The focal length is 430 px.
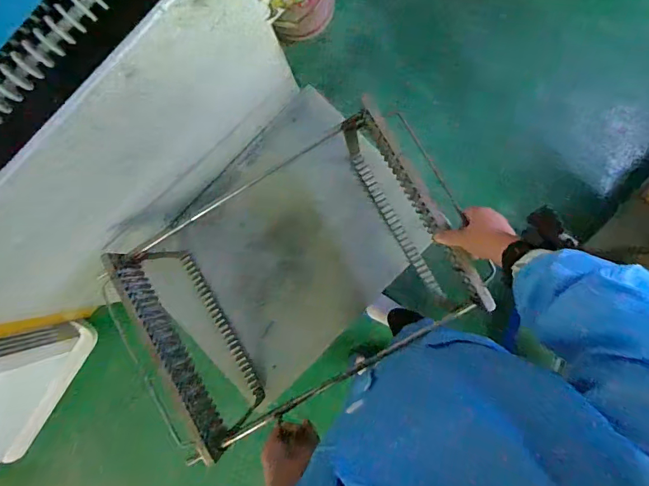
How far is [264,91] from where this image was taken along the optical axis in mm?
930

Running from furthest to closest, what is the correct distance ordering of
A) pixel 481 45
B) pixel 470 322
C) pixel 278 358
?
pixel 481 45
pixel 278 358
pixel 470 322

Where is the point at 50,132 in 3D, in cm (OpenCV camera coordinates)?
(-33.5, -13.6, 53.3)

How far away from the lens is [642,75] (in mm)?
1373

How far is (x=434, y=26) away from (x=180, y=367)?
1518mm

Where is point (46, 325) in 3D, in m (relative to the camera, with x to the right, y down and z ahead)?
(-0.778, 0.231, 1.219)

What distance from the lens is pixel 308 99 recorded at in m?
1.040

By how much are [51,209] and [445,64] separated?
1.491 meters

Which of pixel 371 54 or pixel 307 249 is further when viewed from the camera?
pixel 371 54

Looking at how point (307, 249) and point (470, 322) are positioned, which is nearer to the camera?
point (470, 322)

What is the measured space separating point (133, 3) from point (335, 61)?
1.232 meters

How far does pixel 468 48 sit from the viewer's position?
5.366ft

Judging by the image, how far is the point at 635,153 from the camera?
1.386 meters

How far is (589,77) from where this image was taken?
4.731ft

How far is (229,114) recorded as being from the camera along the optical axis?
900 millimetres

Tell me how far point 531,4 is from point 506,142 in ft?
1.566

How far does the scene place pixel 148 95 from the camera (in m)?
0.651

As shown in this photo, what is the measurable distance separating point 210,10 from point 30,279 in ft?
1.850

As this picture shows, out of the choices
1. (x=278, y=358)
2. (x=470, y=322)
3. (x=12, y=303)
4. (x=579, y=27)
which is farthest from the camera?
(x=579, y=27)

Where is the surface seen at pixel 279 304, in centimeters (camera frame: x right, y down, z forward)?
(-10.4, 14.1, 100.2)

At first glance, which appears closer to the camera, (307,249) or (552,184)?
(307,249)

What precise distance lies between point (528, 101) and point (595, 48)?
247mm

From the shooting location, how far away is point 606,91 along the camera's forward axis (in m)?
1.400
